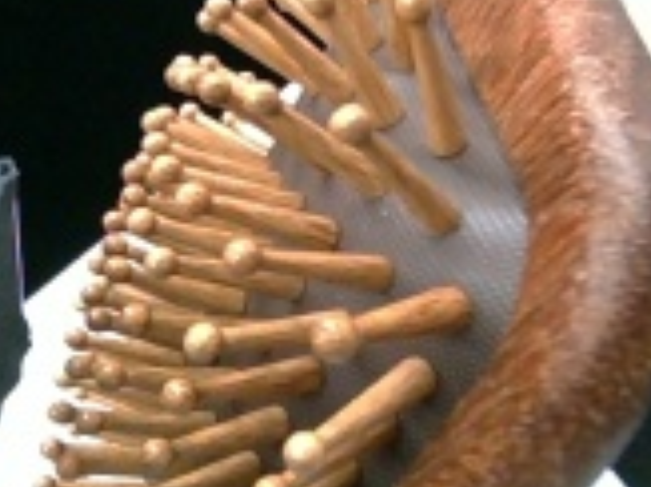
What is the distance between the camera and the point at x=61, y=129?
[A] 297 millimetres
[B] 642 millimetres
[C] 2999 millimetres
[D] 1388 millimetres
D
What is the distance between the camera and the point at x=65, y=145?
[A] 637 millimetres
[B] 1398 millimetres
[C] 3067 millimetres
B
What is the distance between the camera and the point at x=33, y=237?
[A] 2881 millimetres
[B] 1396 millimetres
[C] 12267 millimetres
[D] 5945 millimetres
B
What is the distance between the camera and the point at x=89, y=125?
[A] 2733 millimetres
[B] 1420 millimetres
B
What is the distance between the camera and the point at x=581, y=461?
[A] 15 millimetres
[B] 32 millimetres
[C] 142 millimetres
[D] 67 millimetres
D
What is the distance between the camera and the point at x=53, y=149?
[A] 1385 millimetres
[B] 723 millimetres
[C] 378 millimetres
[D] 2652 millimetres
A
